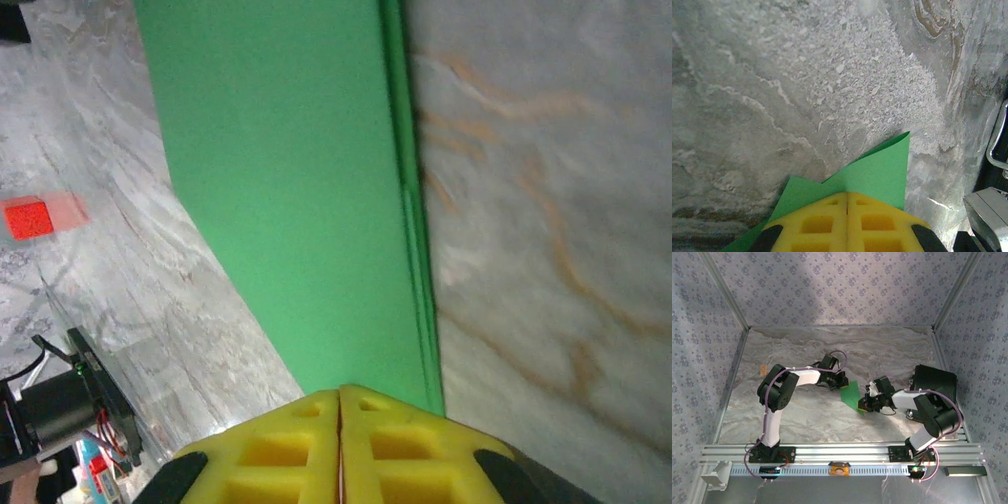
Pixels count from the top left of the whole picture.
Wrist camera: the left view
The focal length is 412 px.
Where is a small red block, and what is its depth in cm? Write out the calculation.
Pixel: (28, 219)
Endpoints: (24, 204), (32, 238)
Span in the image = √((32 − 24)² + (238 − 204)²) = 35 px
Real span ≈ 3.0 cm
Distance = focal length × real span ÷ span in the image = 412 × 3.0 ÷ 35 = 35.3 cm
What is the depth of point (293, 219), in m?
0.091
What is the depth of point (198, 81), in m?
0.103
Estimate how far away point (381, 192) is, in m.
0.069
